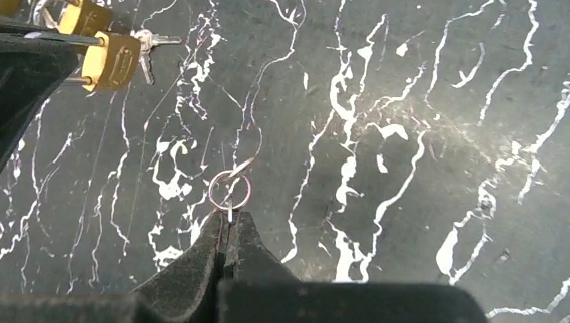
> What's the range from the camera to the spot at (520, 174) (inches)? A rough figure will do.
The camera is 10 inches from the spot at (520, 174).
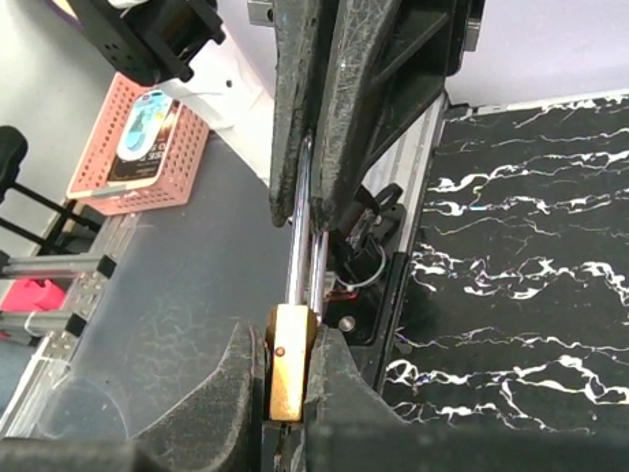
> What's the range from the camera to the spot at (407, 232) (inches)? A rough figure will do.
The camera is 29 inches from the spot at (407, 232).
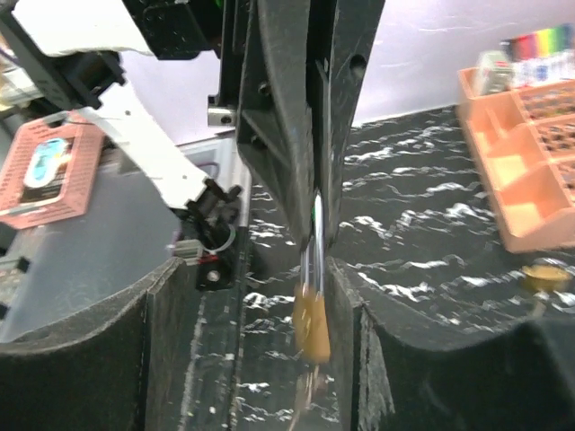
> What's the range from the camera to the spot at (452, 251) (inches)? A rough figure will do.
The camera is 23 inches from the spot at (452, 251).
